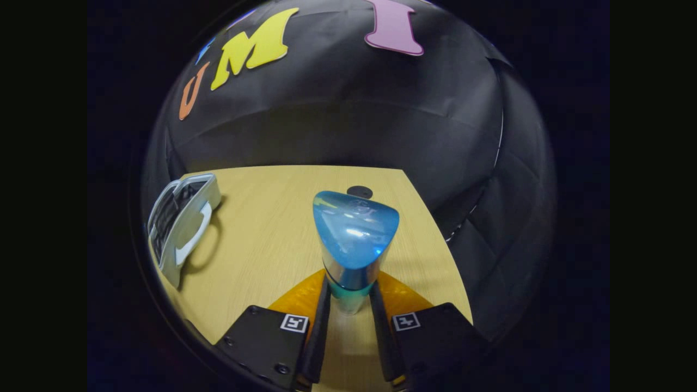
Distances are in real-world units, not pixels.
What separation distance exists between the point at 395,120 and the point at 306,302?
568 millimetres

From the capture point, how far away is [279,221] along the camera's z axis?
1.031ft

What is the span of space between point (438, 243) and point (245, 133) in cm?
65.7

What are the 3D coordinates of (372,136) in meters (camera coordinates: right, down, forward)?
(0.076, -0.270, 0.516)

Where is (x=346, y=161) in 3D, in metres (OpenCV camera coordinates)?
(-0.006, -0.192, 0.571)

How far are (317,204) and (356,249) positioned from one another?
0.032 metres

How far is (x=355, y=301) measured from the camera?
0.120 meters

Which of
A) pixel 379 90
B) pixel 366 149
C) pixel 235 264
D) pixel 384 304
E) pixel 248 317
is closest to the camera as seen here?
pixel 248 317

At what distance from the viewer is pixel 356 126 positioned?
491 mm

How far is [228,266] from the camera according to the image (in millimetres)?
221

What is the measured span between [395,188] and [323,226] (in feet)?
1.209

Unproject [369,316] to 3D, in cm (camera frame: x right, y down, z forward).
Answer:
(2.5, 13.6, 17.3)

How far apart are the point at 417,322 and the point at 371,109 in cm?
56.5

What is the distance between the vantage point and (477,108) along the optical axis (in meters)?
0.404

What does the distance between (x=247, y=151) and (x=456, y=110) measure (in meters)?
0.745

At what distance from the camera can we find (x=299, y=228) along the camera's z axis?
302mm

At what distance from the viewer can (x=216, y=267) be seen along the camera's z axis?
8.46 inches

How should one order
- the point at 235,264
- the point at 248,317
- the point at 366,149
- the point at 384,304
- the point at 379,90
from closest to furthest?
the point at 248,317 → the point at 384,304 → the point at 235,264 → the point at 379,90 → the point at 366,149

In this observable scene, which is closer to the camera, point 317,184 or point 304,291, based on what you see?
point 304,291

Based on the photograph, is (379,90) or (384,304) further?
(379,90)

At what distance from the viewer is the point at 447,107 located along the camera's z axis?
1.399 ft

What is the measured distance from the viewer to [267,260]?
0.789ft

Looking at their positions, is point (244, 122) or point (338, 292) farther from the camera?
point (244, 122)
